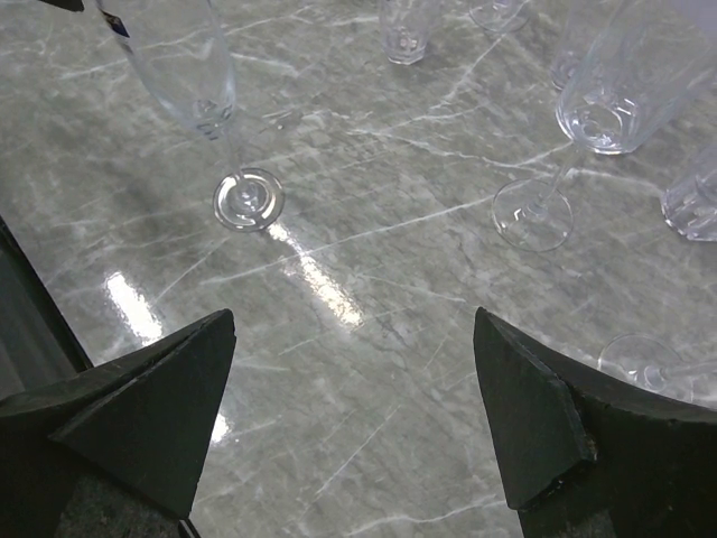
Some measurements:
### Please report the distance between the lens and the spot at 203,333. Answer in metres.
Around 0.123m

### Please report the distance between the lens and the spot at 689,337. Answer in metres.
Around 0.360m

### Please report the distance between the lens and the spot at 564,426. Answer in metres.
Around 0.080m

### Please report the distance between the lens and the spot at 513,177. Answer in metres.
Around 0.416m

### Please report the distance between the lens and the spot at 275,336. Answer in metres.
Around 0.360m

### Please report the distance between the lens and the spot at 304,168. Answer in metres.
Around 0.420m

